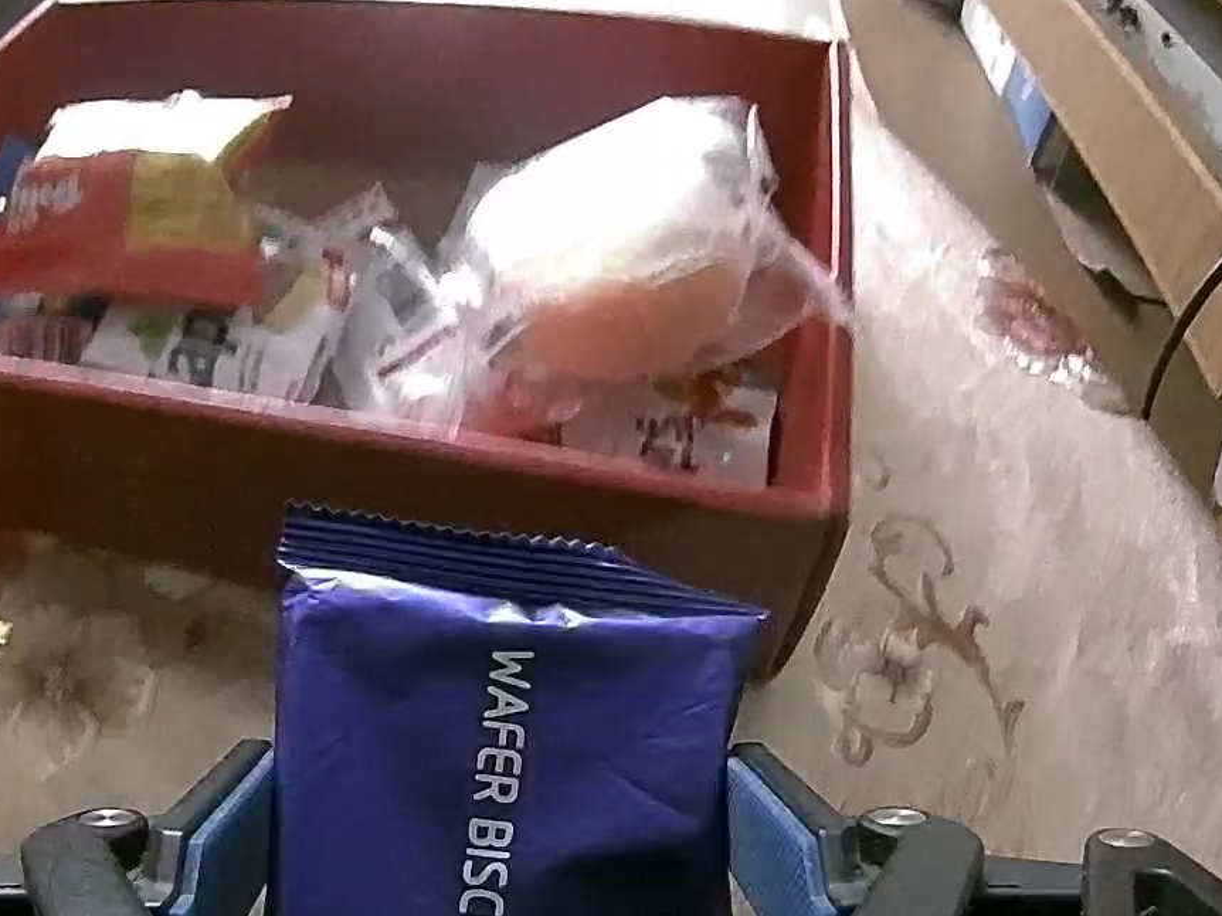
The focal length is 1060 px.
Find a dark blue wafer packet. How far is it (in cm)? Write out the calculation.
Position in the image: (499, 722)
Endpoints: (276, 788), (725, 825)
Span in pixels = √((725 - 276)² + (825 - 788)²) = 451 px
Real span ≈ 5.4 cm
Distance from the camera = focal length × real span / span in pixels = 1060 × 5.4 / 451 = 12.7 cm
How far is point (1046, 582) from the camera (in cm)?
24.9
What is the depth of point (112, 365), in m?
0.233
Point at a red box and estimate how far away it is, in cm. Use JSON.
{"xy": [397, 88], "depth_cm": 31.8}
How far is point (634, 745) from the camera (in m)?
0.124
